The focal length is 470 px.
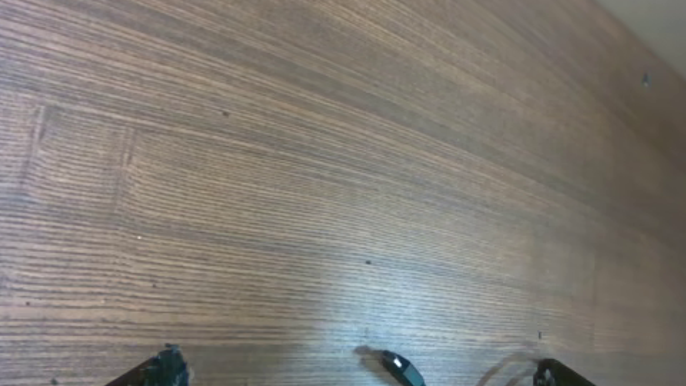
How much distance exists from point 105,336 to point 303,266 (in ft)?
0.350

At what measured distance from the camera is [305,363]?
0.871 ft

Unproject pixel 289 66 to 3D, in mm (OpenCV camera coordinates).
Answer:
(-32, -76, 284)

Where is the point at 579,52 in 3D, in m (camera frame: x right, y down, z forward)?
(0.251, -0.149, 0.483)

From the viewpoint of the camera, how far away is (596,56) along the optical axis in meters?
0.503

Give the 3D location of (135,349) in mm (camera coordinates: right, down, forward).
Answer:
(-97, 73, 218)

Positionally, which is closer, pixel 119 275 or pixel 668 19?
pixel 119 275

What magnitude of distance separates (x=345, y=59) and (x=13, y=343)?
0.233 meters

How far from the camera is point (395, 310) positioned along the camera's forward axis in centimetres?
30.7

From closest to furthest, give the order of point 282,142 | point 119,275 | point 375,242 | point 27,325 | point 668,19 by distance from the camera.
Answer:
point 27,325, point 119,275, point 282,142, point 375,242, point 668,19

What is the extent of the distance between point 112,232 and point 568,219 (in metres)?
0.392

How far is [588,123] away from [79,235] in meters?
0.471

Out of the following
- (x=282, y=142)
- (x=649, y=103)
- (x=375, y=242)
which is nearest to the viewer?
(x=282, y=142)

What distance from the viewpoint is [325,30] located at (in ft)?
0.988

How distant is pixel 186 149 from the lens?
0.243 meters

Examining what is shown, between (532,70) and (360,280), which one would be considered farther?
(532,70)

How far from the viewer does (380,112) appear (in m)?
0.320

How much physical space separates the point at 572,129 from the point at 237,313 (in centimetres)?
38.0

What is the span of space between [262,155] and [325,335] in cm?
11.2

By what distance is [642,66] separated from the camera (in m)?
0.571

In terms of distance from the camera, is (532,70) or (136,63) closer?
(136,63)

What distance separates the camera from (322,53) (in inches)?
11.72

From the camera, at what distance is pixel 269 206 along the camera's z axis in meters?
0.265
